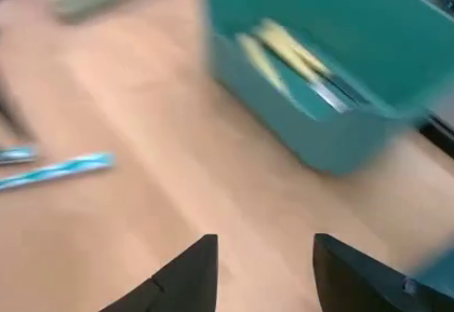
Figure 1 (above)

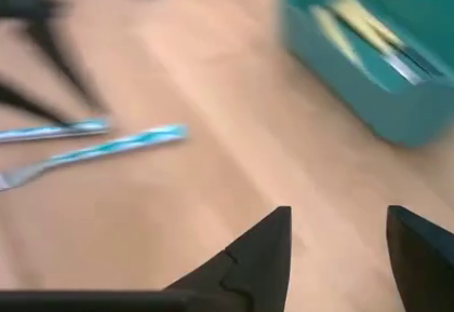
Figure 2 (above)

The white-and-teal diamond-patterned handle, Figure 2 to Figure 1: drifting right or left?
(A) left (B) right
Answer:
(A)
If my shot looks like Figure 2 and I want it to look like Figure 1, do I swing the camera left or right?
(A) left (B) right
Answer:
(B)
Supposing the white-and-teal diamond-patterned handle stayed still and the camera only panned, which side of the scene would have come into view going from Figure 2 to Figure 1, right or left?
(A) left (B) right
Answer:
(B)
